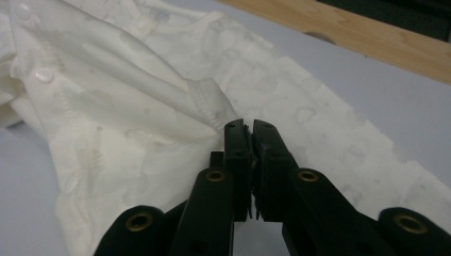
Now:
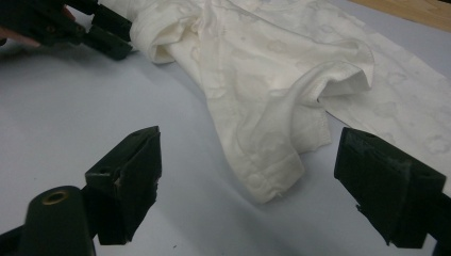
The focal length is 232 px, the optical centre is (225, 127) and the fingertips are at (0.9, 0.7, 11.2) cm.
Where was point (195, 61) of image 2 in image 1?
[41, 124]
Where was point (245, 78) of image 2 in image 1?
[113, 144]
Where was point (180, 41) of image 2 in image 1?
[17, 96]
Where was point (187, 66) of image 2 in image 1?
[38, 131]
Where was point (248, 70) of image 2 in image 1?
[117, 129]
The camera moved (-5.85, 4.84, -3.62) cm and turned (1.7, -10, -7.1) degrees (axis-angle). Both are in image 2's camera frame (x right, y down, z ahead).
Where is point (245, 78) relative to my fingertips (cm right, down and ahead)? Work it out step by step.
In image 1: (113, 144)
Lens distortion: small
Without the rotation = (113, 144) rotated by (-1.7, 10, 7.1) degrees = (158, 139)
Parallax in x = 158 − 245 = -87 px
Pixels from centre = 158 − 225 = -67 px
Depth = (focal length × move right − pixels from centre × move ahead) / parallax = (232 × (-5.85) − (-67) × (-3.62)) / (-87) = (-1357.2 − 242.54) / (-87) = -1599.74 / (-87) = 18.4 cm
Right of the camera = (x − centre x) × depth / focal length = (245 − 225) × 18.4 / 232 = 1.6 cm
Down from the camera = (y − centre y) × depth / focal length = (78 − 127) × 18.4 / 232 = -3.9 cm
From the fingertips = (right, down, depth) − fingertips = (1.6, -3.9, 18.4) − (0.9, 0.7, 11.2) = (0.7, -4.6, 7.2) cm
Between the fingers? no
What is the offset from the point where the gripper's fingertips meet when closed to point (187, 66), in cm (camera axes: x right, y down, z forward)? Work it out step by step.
In image 1: (38, 131)
Lens distortion: small
Without the rotation = (38, 131) rotated by (-1.7, 10, 7.1) degrees = (97, 119)
Parallax in x = 97 − 187 = -90 px
Pixels from centre = 97 − 225 = -128 px
Depth = (focal length × move right − pixels from centre × move ahead) / parallax = (232 × (-5.85) − (-128) × (-3.62)) / (-90) = (-1357.2 − 463.36) / (-90) = -1820.56 / (-90) = 20.2 cm
Right of the camera = (x − centre x) × depth / focal length = (187 − 225) × 20.2 / 232 = -3.3 cm
Down from the camera = (y − centre y) × depth / focal length = (66 − 127) × 20.2 / 232 = -5.3 cm
From the fingertips = (right, down, depth) − fingertips = (-3.3, -5.3, 20.2) − (0.9, 0.7, 11.2) = (-4.2, -6.0, 9.0) cm
Between the fingers? no
